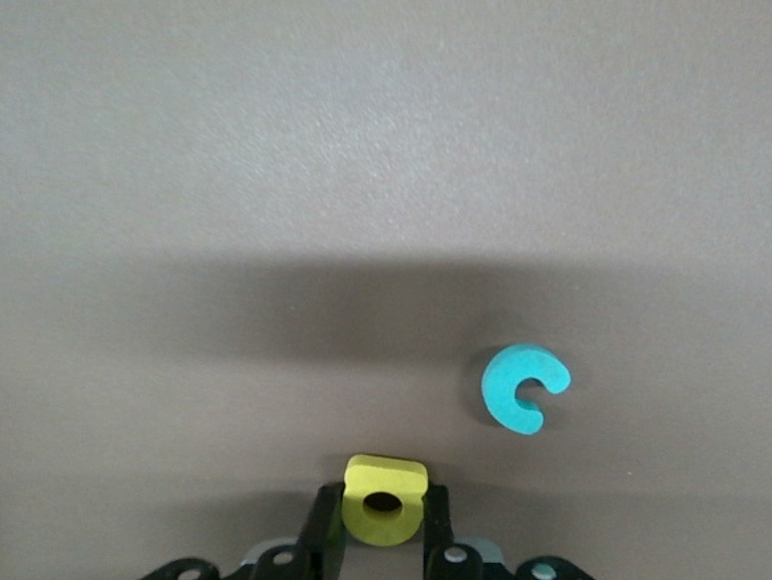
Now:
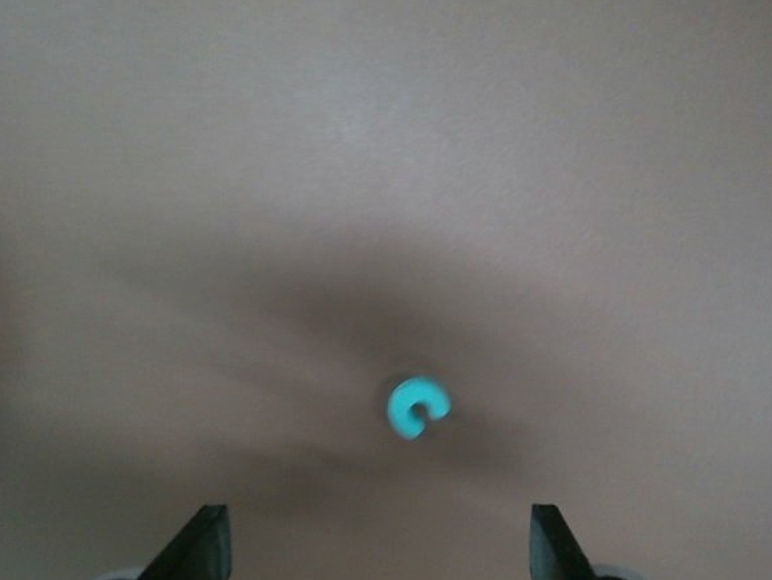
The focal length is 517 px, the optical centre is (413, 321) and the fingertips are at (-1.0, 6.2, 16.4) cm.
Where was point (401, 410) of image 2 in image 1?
[505, 396]
